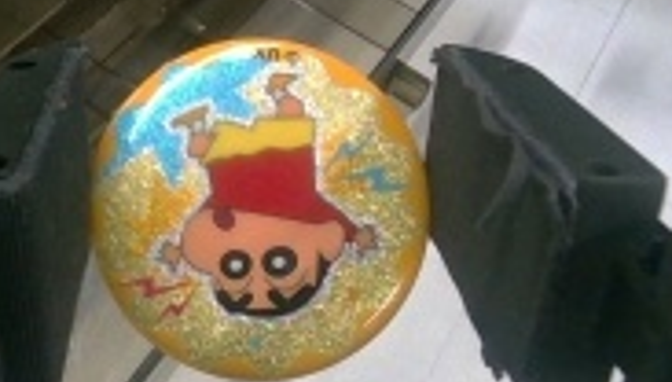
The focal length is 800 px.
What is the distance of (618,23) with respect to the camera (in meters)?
0.321

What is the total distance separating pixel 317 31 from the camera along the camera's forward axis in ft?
0.910

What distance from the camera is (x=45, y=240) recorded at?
0.078 meters

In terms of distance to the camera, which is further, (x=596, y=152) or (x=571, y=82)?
(x=571, y=82)

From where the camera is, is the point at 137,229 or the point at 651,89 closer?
the point at 137,229

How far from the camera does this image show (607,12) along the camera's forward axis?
1.063 feet

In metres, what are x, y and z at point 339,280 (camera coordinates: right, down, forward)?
(0.000, 0.011, 0.096)

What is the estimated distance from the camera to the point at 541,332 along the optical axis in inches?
3.43

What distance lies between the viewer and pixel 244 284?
0.307ft

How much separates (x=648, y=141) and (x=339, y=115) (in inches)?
8.53

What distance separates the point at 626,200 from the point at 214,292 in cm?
4.5

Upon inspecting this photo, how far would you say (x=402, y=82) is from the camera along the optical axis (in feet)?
0.681

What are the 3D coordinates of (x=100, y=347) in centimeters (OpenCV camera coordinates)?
(-6.0, 4.0, 19.8)

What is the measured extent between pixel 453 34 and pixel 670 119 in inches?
3.10

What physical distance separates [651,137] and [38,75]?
23.9 centimetres

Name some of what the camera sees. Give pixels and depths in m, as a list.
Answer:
- round orange cartoon badge [262,214]: 0.094 m

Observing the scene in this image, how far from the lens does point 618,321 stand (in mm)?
86

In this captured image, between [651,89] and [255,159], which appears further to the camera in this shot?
[651,89]
